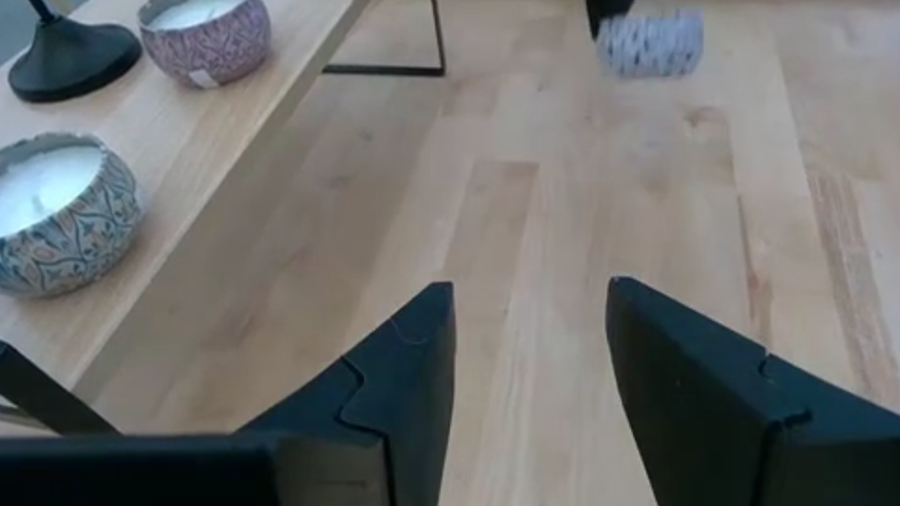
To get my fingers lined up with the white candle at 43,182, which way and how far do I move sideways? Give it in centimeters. The horizontal offset in the image from the tool tip to the white candle at 43,182 is 16.5 cm left.
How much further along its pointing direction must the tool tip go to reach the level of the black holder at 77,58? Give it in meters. The approach depth from the fingertips to the black holder at 77,58 is about 0.231 m.
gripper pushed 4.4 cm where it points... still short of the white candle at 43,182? yes
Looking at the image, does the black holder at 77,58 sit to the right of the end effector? no
